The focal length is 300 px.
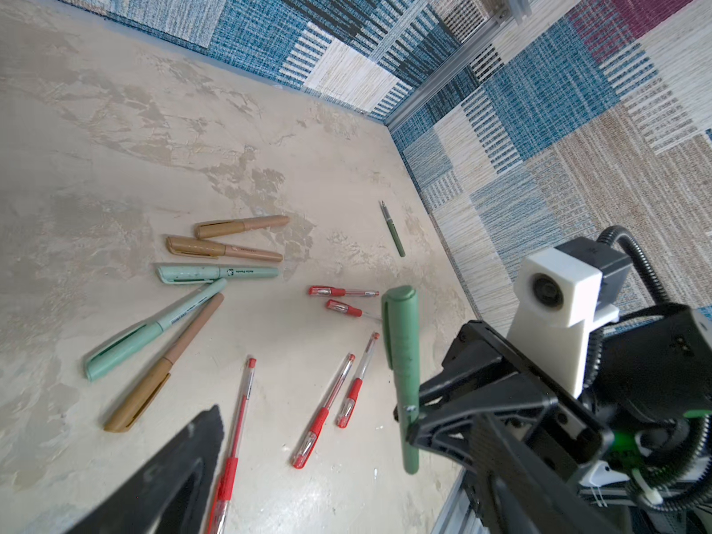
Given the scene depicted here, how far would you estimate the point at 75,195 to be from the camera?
262 mm

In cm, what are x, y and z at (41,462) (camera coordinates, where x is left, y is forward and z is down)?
(21.2, 19.7, 12.3)

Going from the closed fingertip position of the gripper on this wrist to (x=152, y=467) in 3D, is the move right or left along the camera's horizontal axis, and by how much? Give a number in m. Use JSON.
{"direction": "left", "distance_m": 0.044}

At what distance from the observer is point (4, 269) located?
0.214 meters

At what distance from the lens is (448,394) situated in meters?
0.202

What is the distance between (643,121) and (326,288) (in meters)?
0.690

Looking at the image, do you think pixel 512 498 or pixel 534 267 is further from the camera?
pixel 534 267

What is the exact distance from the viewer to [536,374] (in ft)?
0.650

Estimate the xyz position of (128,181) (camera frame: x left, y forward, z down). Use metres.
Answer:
(0.236, 0.300, -0.083)

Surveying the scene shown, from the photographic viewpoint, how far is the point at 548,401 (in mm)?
177

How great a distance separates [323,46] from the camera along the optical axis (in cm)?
57.0

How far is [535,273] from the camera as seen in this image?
177 millimetres

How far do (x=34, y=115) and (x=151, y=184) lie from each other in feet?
0.338

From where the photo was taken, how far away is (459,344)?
236 mm

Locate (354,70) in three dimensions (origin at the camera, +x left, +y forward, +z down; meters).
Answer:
(0.005, 0.664, -0.414)

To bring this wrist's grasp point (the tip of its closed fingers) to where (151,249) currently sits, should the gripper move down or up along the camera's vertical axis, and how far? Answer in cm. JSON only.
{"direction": "up", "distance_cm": 6.5}

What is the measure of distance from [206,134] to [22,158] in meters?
0.189

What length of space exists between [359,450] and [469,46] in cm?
85.8

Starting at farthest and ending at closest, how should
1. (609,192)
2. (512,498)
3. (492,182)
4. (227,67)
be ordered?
(492,182) → (609,192) → (227,67) → (512,498)

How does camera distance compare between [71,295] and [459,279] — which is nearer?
[71,295]

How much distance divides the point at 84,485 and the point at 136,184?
9.79 inches

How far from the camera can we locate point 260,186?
0.426 metres

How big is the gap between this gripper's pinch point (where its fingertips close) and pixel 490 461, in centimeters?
4.3

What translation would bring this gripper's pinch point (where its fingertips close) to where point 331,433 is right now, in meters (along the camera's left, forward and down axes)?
(0.026, 0.267, 0.138)

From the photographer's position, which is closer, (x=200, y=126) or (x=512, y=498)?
(x=512, y=498)

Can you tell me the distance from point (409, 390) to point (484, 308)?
0.762 meters

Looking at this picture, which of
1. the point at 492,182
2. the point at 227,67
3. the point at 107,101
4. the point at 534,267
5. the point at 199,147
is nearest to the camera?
the point at 534,267
